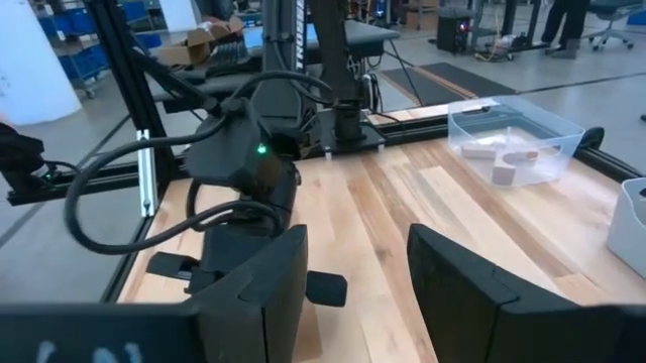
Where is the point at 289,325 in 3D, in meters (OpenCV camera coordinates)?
(-0.009, 0.036, 0.081)

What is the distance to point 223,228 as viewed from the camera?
272 mm

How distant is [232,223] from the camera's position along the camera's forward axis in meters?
0.283

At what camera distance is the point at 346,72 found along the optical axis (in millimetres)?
542

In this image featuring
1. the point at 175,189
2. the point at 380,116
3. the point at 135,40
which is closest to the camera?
the point at 135,40

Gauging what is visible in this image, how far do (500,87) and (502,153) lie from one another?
373.4 cm

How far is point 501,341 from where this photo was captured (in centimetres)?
5.7

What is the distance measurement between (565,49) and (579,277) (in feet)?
18.734

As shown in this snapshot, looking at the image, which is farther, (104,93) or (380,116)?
(104,93)

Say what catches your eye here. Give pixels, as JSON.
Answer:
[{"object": "clear plastic bin", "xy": [515, 141]}]

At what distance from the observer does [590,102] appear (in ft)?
10.194

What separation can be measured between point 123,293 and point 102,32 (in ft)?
1.239

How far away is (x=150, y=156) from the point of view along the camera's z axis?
555 millimetres

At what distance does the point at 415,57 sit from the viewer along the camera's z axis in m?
5.112

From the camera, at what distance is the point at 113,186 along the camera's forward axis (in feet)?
1.993

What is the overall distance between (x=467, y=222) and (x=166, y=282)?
409 mm

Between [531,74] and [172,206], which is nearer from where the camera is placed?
[172,206]

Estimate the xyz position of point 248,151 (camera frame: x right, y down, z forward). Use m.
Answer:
(-0.062, -0.024, 0.258)
